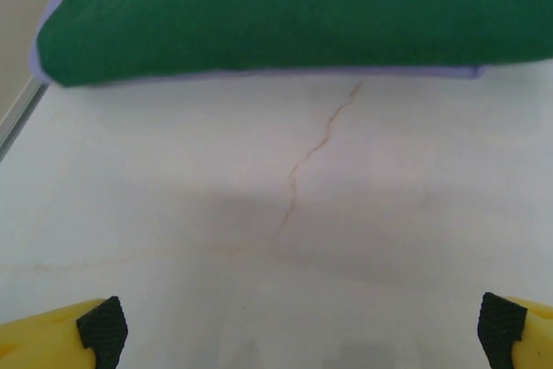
The lateral shift required before the jaws line up with the green cloth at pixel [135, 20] is 8.4 centimeters left.
The gripper's remaining advance to be level with the green cloth is 13.2 centimeters.
The gripper's vertical error to the green cloth, expressed in its own frame, is 6.8 centimeters up.
